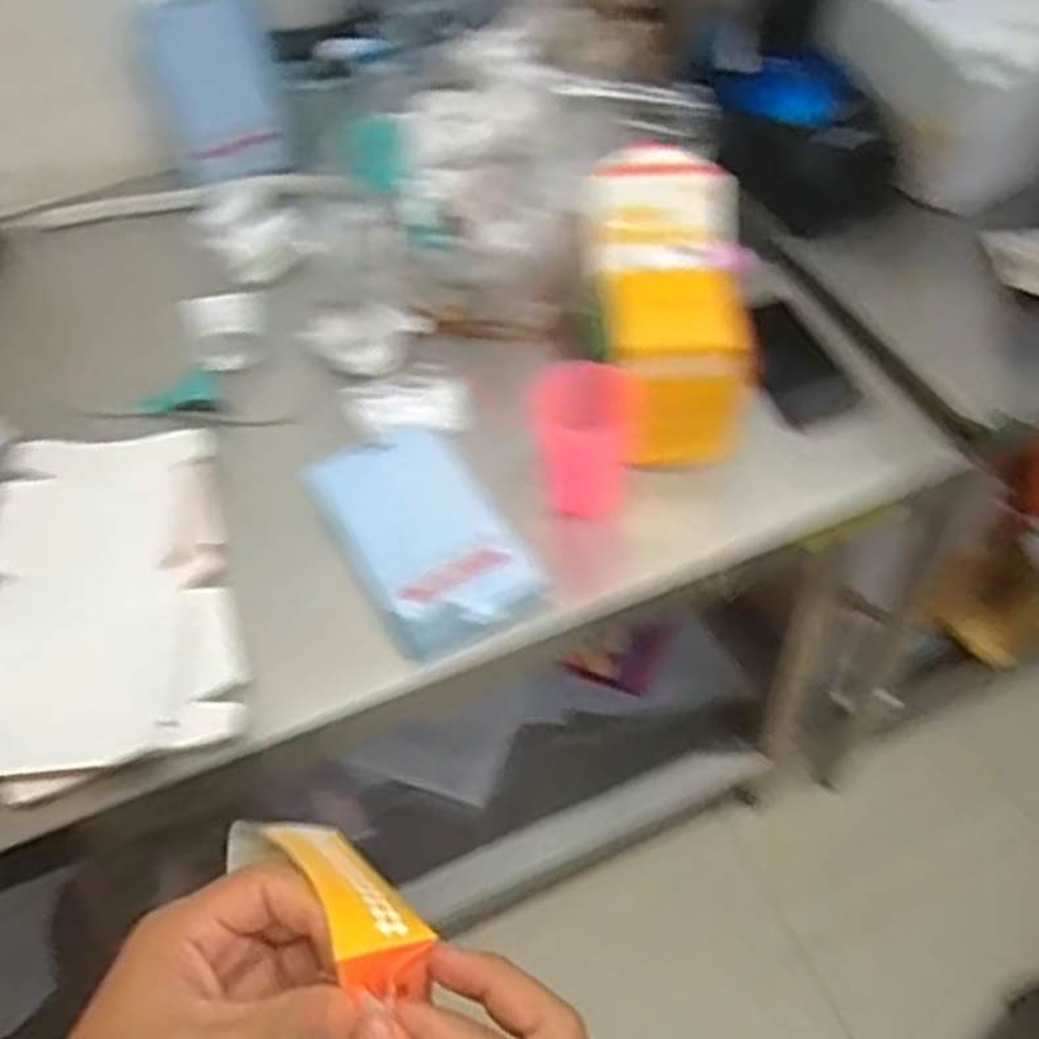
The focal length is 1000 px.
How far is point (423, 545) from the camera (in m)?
0.80
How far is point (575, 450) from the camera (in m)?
0.77
